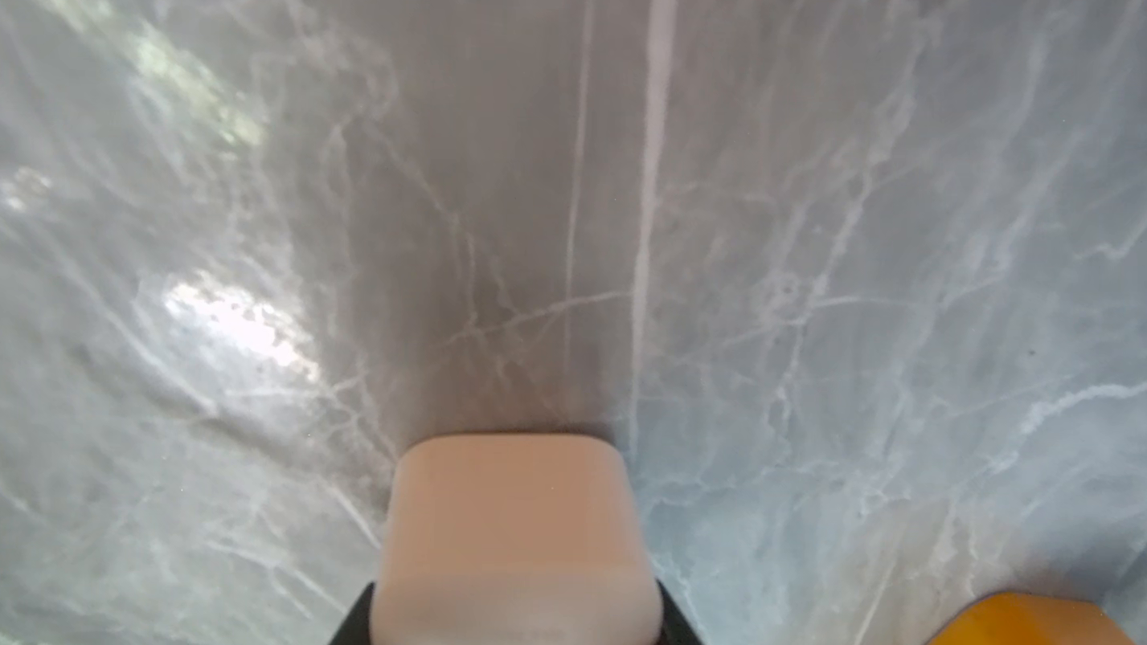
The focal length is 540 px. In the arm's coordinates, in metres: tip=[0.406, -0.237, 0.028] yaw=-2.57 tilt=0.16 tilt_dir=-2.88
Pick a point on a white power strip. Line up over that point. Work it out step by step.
White power strip: at (514, 537)
Spot straight below the gripper: (516, 607)
Offset right in the picture ~ -0.001 m
Offset up in the picture ~ 0.029 m
Picture right, in the arm's axes = (cos(yaw), sin(yaw)) = (cos(-2.57), sin(-2.57)) = (-0.841, -0.541)
Picture up, in the arm's axes = (-sin(yaw), cos(yaw)) = (0.541, -0.841)
Move = offset right * picture right + offset up * picture up = -0.001 * (-0.841, -0.541) + 0.029 * (0.541, -0.841) = (0.017, -0.024) m
Goal = tip + move = (0.406, -0.237) + (0.017, -0.024) = (0.423, -0.261) m
Distance to move = sqrt(0.017**2 + (-0.024)**2) = 0.029 m
Lined up to begin with (within 0.02 m)? 0.029 >= 0.02, so no
